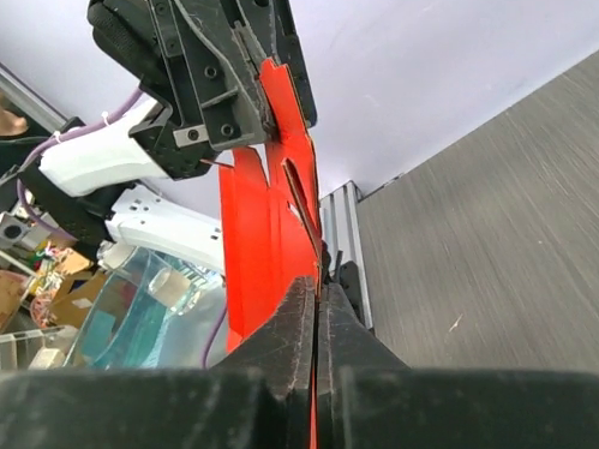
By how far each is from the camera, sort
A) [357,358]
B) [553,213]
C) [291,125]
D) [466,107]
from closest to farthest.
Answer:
[357,358] < [291,125] < [553,213] < [466,107]

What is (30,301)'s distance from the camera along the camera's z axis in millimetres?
3648

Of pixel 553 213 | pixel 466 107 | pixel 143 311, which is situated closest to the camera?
pixel 553 213

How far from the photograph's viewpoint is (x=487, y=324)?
0.467m

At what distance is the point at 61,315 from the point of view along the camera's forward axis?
3420 mm

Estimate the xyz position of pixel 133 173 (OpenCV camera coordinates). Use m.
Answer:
(-0.156, -0.048, 0.453)

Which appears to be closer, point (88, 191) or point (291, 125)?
point (291, 125)

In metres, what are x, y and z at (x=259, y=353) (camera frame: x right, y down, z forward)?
(-0.007, 0.024, 0.086)

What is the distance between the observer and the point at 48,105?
0.766m

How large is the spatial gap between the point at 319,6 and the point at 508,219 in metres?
0.396

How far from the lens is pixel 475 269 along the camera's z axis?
1.720 ft

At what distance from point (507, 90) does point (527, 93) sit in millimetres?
31

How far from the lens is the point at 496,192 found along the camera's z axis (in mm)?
580

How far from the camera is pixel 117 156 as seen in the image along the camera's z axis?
17.49 inches

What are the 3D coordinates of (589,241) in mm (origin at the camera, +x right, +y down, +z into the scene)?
(288, 17, 447)

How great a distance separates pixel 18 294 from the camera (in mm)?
3570

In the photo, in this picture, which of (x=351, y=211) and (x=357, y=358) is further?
(x=351, y=211)

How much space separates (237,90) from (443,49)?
1.876ft

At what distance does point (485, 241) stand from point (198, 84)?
414 mm

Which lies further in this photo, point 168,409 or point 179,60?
point 179,60

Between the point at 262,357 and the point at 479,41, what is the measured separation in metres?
0.725

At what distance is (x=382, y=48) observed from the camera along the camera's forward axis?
70.2 cm

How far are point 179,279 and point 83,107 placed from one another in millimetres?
372
